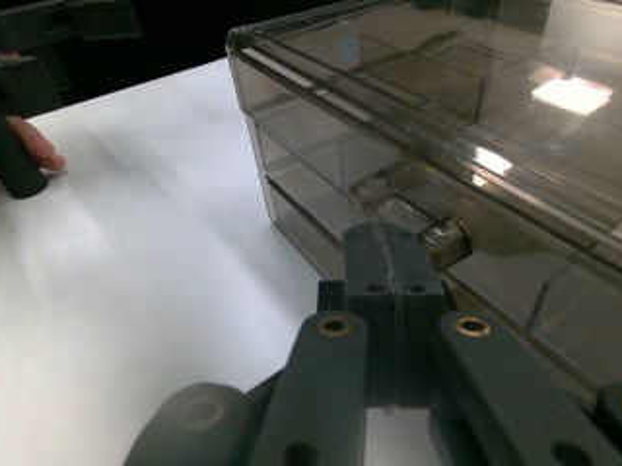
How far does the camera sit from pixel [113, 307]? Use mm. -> 214 mm.
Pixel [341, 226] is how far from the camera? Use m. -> About 0.163 m from the camera.
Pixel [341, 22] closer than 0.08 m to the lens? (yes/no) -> no
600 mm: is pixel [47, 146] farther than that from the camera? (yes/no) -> no
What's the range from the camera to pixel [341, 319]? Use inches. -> It's about 2.8 in away.
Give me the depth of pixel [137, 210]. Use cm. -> 27.1 cm, roughly.
